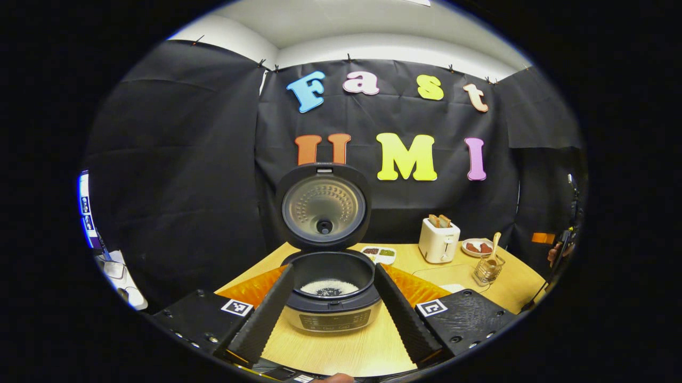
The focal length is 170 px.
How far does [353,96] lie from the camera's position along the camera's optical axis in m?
0.853

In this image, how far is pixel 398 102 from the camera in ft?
2.734

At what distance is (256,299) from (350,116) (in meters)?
0.986

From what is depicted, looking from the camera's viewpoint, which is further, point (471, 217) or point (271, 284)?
point (471, 217)

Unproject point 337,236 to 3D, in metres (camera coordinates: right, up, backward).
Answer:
(-0.008, -0.121, -0.407)

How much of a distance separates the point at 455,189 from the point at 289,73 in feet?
4.540

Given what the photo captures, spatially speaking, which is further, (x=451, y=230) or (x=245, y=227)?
(x=245, y=227)

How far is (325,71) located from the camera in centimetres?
83.9

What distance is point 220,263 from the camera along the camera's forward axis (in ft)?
2.155

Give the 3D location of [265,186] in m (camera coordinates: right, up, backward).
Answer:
(-0.446, 0.045, -0.931)

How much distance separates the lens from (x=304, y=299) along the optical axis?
0.731ft

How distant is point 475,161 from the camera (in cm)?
76.2

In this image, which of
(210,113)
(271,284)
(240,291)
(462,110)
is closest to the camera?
(240,291)

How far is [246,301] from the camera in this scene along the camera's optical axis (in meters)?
0.071

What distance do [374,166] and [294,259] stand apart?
69.4cm

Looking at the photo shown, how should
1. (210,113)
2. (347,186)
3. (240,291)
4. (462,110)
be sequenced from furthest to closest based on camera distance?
(462,110) → (210,113) → (347,186) → (240,291)

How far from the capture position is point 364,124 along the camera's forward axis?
2.861ft

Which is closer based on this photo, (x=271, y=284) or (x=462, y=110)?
(x=271, y=284)

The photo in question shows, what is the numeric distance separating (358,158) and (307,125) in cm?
37.4

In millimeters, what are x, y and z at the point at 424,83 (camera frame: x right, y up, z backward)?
(545, 819, -776)

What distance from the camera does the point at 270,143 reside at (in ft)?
2.932

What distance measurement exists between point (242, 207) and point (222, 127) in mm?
510

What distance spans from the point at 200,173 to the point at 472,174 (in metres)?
1.458
